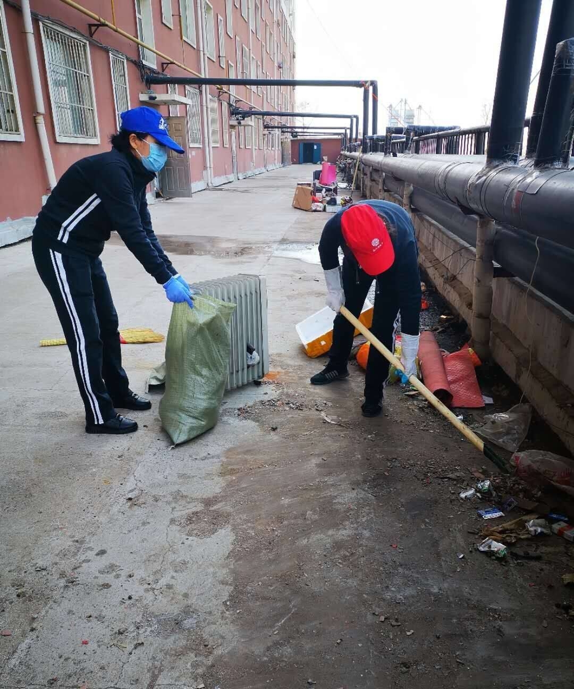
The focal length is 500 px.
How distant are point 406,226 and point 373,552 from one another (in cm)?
179

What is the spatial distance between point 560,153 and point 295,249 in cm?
605

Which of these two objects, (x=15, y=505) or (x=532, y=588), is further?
(x=15, y=505)

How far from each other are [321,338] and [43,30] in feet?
27.7

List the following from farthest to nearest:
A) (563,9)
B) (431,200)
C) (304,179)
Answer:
(304,179)
(431,200)
(563,9)

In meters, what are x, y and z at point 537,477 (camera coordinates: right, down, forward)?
(1.24, 0.66, 2.47)

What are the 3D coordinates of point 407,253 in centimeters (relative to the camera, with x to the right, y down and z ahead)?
(69, -52, 286)

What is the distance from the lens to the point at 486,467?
2.74 m

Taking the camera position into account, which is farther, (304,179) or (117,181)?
(304,179)

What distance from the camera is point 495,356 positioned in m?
3.76

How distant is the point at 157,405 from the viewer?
130 inches

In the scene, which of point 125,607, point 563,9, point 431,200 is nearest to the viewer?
point 125,607

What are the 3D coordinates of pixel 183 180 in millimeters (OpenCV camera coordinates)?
(-3242, -5115, 15625)

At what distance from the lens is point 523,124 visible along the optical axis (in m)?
3.11

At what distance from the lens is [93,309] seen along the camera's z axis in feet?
9.21

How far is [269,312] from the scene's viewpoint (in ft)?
17.1

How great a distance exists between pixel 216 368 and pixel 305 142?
188ft

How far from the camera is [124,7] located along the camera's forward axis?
1202 centimetres

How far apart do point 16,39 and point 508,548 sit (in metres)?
9.75

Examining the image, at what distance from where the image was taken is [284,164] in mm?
49750

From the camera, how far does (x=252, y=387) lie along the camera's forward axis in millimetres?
3623

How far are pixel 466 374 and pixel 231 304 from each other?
178 centimetres

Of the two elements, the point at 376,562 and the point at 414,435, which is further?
the point at 414,435
